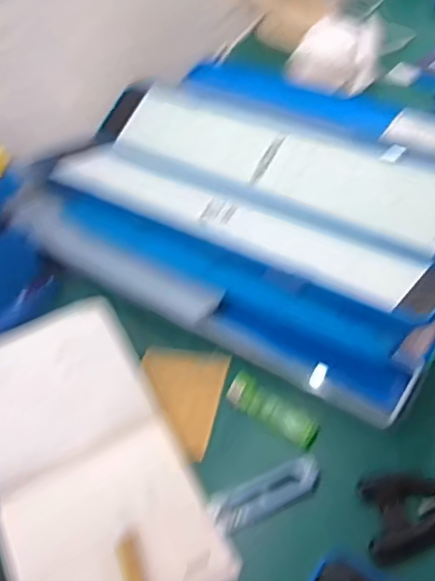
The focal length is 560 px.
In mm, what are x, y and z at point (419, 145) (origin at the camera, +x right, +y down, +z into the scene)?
(224, -161, 589)

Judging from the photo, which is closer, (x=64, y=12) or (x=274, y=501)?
(x=274, y=501)

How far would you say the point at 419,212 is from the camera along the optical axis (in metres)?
0.505

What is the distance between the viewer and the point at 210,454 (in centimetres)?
45.3

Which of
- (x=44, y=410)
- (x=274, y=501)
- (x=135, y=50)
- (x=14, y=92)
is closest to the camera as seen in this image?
(x=274, y=501)

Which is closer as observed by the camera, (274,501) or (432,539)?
(432,539)

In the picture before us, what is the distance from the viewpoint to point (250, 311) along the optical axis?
0.469 m

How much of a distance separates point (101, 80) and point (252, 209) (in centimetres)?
25.5

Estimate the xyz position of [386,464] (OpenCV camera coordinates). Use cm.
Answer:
(12.5, 12.7, 42.0)

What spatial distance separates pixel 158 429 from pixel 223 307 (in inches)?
4.18

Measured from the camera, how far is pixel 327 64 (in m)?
0.673

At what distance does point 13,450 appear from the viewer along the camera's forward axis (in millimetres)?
447

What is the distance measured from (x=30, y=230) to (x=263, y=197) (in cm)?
23.2

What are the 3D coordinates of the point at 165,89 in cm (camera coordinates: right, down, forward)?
(-6.5, -25.1, 69.2)

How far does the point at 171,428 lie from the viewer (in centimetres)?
45.8

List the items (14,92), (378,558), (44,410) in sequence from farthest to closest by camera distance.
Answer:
(14,92)
(44,410)
(378,558)

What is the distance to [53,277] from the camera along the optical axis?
1.897 ft

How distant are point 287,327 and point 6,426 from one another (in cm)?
22.0

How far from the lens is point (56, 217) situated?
1.918 ft

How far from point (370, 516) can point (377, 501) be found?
1.2 cm

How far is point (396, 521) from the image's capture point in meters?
0.395

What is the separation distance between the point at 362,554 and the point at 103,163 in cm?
45.2
